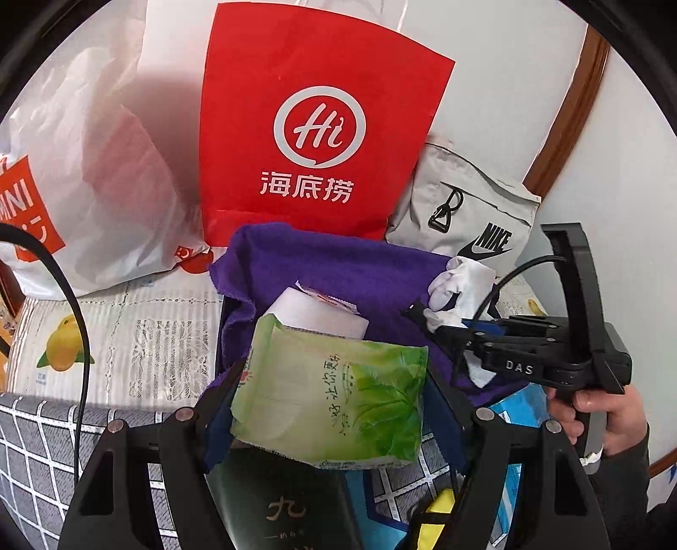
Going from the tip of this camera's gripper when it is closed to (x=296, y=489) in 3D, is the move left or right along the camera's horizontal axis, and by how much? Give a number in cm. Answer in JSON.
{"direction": "left", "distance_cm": 2.0}

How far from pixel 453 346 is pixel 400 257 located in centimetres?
14.9

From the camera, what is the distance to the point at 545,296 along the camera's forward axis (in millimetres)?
540

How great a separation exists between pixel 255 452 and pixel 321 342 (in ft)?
0.26

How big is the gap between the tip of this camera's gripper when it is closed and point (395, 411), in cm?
4.8

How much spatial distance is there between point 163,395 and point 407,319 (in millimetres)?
260

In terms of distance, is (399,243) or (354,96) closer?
(354,96)

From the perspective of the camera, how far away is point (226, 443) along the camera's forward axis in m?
0.07

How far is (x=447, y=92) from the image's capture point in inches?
12.15

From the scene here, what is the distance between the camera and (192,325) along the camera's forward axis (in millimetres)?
220

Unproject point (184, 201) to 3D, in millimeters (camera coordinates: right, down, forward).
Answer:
(-174, -108, 253)

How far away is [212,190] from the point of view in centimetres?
23.4

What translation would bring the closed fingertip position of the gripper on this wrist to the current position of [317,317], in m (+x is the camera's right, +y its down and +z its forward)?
(-0.014, -0.015, 0.084)

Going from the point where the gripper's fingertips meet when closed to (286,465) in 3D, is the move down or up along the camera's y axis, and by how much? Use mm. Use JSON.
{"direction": "down", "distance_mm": 58}

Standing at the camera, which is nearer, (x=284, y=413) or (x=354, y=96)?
(x=284, y=413)

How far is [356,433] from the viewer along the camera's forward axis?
82 mm

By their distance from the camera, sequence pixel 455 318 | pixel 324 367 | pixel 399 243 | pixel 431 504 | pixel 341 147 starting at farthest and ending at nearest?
1. pixel 399 243
2. pixel 455 318
3. pixel 341 147
4. pixel 431 504
5. pixel 324 367

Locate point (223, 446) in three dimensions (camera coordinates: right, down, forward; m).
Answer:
(-0.037, 0.051, 0.069)

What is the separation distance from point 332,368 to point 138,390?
188 mm

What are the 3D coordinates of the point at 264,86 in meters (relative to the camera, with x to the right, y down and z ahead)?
(-0.059, -0.176, 0.162)

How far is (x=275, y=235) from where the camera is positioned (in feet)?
0.90

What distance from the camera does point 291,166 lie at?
0.23 meters

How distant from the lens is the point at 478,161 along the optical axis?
0.30 m

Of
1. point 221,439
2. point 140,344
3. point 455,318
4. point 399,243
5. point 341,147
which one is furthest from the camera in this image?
point 399,243

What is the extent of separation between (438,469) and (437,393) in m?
0.17

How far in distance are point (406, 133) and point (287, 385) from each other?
25.3 cm

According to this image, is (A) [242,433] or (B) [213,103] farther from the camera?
(B) [213,103]
